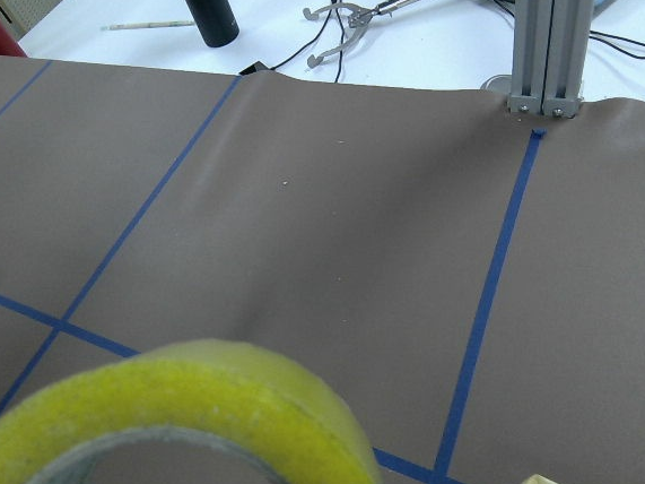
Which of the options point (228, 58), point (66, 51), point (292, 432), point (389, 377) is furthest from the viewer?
point (66, 51)

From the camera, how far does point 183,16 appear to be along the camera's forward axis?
1085mm

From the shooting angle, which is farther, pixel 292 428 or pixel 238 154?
pixel 238 154

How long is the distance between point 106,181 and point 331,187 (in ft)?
0.995

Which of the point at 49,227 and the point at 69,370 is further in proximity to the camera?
the point at 49,227

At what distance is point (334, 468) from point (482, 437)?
1.014ft

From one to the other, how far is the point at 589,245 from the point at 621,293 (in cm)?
5.0

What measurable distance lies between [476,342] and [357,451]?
33.2cm

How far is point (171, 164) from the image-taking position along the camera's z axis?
0.649m

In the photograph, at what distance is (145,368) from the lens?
0.106 metres

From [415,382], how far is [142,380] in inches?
13.36

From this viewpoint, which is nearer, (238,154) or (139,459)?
(139,459)

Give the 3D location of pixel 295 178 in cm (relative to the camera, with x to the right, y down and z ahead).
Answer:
(-3.0, -7.1, 58.2)

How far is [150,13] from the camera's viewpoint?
3.713 feet

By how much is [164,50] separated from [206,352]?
103.2 centimetres

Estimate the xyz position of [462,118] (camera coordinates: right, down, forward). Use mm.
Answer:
(152, -135, 571)

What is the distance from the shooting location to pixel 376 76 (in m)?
0.814

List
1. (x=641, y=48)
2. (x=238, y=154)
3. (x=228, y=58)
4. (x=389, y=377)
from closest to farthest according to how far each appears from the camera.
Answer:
(x=389, y=377), (x=238, y=154), (x=641, y=48), (x=228, y=58)

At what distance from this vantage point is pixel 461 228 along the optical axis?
489 millimetres

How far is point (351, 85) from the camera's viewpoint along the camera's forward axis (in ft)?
2.141

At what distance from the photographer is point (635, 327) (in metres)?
0.398

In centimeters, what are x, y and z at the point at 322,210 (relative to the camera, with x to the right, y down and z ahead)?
(0.0, -3.2, 54.4)

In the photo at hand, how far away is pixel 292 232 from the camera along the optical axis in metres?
0.537
